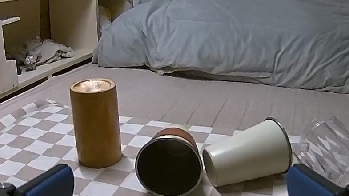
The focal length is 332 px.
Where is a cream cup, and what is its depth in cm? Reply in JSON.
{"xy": [247, 158], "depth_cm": 42.2}
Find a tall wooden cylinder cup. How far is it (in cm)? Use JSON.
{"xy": [94, 122], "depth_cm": 46.1}
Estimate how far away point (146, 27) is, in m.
1.221
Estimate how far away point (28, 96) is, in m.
0.890
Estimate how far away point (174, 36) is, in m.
1.191
